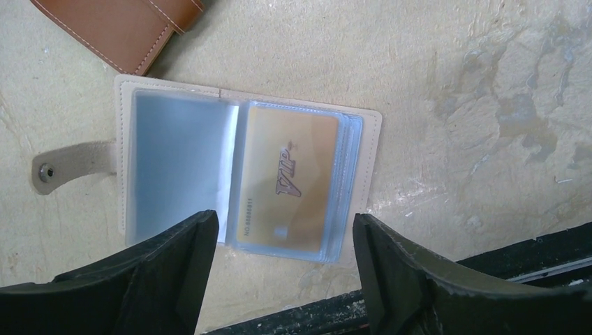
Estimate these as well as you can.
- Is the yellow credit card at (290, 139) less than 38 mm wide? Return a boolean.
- False
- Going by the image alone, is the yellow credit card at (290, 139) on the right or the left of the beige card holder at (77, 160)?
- Right.
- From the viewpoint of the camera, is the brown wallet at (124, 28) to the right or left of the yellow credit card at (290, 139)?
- Left.
